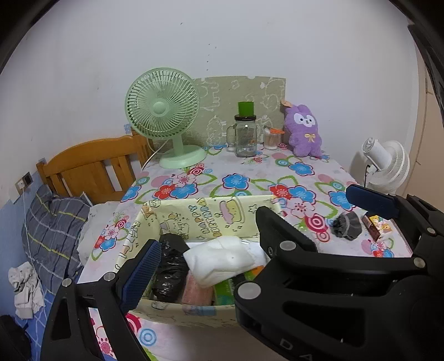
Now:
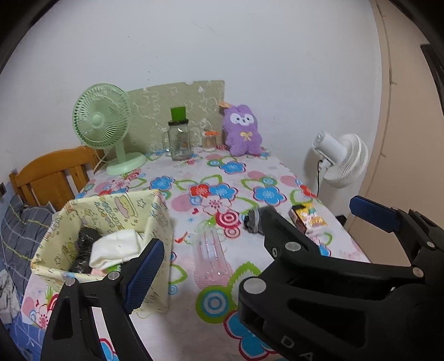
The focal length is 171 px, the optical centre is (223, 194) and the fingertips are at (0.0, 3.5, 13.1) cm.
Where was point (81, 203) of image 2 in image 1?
[166, 206]
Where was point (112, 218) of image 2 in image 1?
[209, 223]
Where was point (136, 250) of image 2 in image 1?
[251, 262]
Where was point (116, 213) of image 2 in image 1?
[217, 219]
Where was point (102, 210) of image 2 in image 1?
[198, 215]
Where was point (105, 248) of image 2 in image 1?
[214, 260]
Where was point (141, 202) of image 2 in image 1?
[254, 207]
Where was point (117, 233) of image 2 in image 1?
[220, 242]
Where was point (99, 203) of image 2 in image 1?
[196, 208]
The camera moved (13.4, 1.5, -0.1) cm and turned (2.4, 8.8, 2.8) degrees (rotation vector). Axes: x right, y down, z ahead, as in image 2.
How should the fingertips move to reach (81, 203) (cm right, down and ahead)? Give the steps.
In image 1: (166, 206)
Lens distortion: too large to triangulate
Depth by eye ≈ 22.4 cm
Right of the camera ≈ -25.2 cm
Down from the camera ≈ 1.7 cm
Offset = (right, down, depth) − fingertips = (-25.2, 1.7, 22.4) − (0.0, 3.5, 13.1) = (-25.2, -1.8, 9.3) cm
Would the fingertips close on that exact spot? no
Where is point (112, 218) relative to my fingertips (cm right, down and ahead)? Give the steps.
In image 1: (209, 223)
Lens distortion: too large to triangulate
Depth by eye ≈ 24.8 cm
Right of the camera ≈ -19.2 cm
Down from the camera ≈ 4.1 cm
Offset = (right, down, depth) − fingertips = (-19.2, 4.1, 24.8) − (0.0, 3.5, 13.1) = (-19.2, 0.6, 11.7) cm
Would the fingertips close on that exact spot? no
